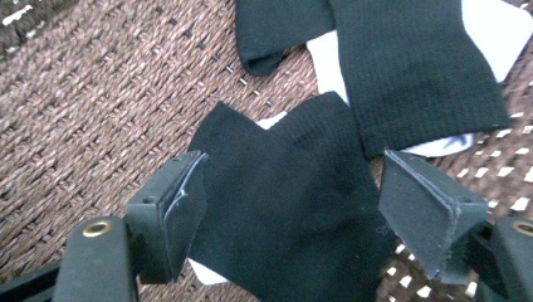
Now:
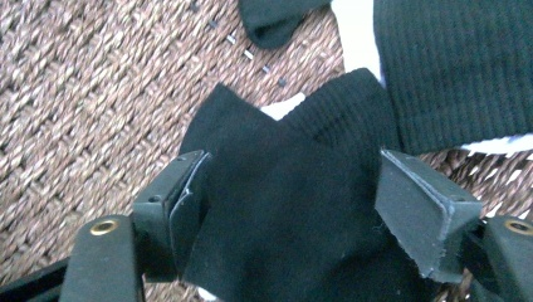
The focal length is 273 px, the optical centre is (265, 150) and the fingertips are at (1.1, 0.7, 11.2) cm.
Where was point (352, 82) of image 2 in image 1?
[324, 101]
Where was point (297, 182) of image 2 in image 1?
[280, 177]
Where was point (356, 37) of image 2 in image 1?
[327, 68]
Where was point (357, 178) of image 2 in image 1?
[329, 176]
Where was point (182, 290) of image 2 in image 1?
[182, 279]
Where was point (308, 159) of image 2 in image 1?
[289, 159]
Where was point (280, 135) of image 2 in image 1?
[267, 140]
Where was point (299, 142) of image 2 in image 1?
[282, 147]
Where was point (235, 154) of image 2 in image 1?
[230, 155]
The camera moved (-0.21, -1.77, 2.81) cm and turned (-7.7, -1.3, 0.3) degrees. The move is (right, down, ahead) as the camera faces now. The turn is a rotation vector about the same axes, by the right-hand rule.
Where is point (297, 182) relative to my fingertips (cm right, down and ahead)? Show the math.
Same point in image 1: (280, 177)
Lens distortion: small
Without the rotation = (280, 177) rotated by (7.7, 1.3, -0.3) degrees = (286, 140)
Disparity in y = 140 - 182 = -42 px
Pixels from centre = 140 - 150 = -10 px
Depth = (focal length × move down - pixels from centre × move ahead) / disparity = (273 × (-1.77) - (-10) × 2.81) / (-42) = (-483.21 - (-28.1)) / (-42) = -455.11 / (-42) = 10.8 cm
Right of the camera = (x - centre x) × depth / focal length = (297 - 265) × 10.8 / 273 = 1.3 cm
Down from the camera = (y - centre y) × depth / focal length = (182 - 150) × 10.8 / 273 = 1.3 cm
From the fingertips = (right, down, depth) - fingertips = (1.3, 1.3, 10.8) - (1.1, 0.7, 11.2) = (0.2, 0.6, -0.4) cm
If I closed now, would that point be between the fingertips? yes
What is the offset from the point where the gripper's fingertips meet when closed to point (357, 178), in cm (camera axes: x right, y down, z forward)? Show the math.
Same point in image 1: (329, 176)
Lens distortion: small
Without the rotation = (329, 176) rotated by (7.7, 1.3, -0.3) degrees = (335, 139)
Disparity in y = 139 - 178 = -39 px
Pixels from centre = 139 - 150 = -11 px
Depth = (focal length × move down - pixels from centre × move ahead) / disparity = (273 × (-1.77) - (-11) × 2.81) / (-39) = (-483.21 - (-30.91)) / (-39) = -452.3 / (-39) = 11.6 cm
Right of the camera = (x - centre x) × depth / focal length = (357 - 265) × 11.6 / 273 = 3.9 cm
Down from the camera = (y - centre y) × depth / focal length = (178 - 150) × 11.6 / 273 = 1.2 cm
From the fingertips = (right, down, depth) - fingertips = (3.9, 1.2, 11.6) - (1.1, 0.7, 11.2) = (2.8, 0.5, 0.4) cm
If I closed now, would that point be between the fingertips? maybe
